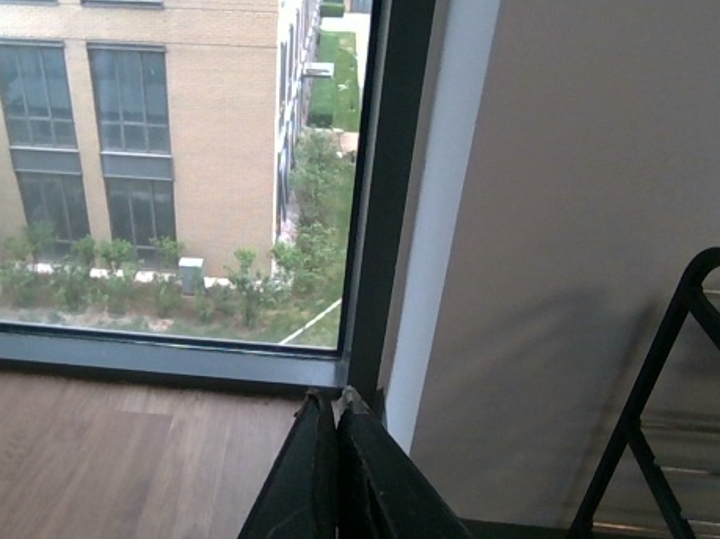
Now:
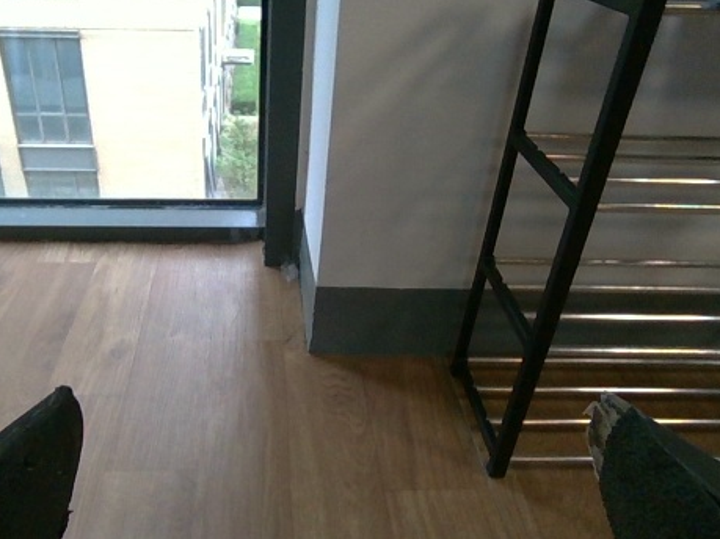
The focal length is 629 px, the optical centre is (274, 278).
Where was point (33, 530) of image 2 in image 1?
on the gripper
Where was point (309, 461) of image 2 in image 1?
hidden
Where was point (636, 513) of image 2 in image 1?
on the gripper
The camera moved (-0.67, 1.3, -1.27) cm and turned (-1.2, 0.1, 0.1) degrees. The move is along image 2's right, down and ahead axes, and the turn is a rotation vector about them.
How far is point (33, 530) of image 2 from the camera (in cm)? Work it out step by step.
Match in image 1: it moves with the camera, so can't triangulate
Depth ≈ 8.2 cm
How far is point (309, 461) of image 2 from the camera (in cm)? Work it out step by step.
Match in image 1: hidden, so can't triangulate
Depth ≈ 72.6 cm
